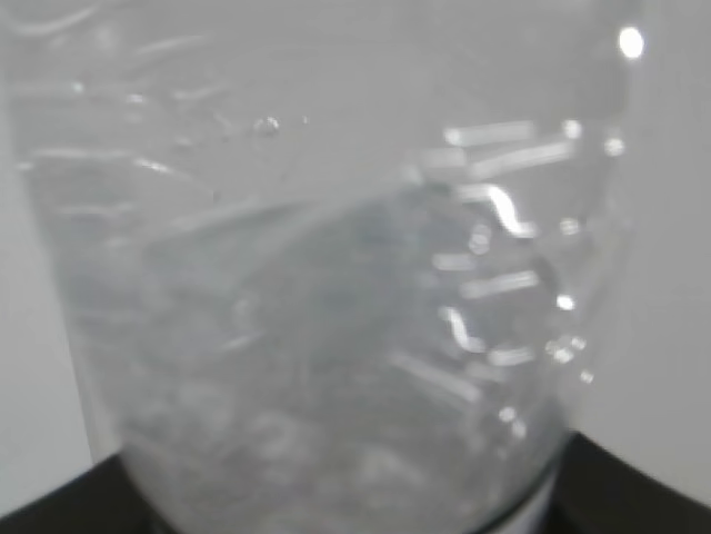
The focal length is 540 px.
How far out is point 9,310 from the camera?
0.364 meters

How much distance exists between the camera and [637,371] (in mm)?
317

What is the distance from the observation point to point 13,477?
13.29 inches

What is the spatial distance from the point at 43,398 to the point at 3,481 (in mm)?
66

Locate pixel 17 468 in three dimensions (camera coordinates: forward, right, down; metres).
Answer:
(0.343, -0.213, 0.138)

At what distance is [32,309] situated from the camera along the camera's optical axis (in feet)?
1.248

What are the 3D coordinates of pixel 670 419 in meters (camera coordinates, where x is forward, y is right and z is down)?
(0.305, 0.173, 0.096)

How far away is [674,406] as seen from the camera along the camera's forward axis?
0.306 meters

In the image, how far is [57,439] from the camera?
391mm

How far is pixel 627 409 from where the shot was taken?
0.315 m

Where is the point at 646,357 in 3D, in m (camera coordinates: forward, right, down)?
(0.316, 0.165, 0.064)

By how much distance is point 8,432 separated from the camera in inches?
13.38

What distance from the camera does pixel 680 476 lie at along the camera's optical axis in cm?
29.9
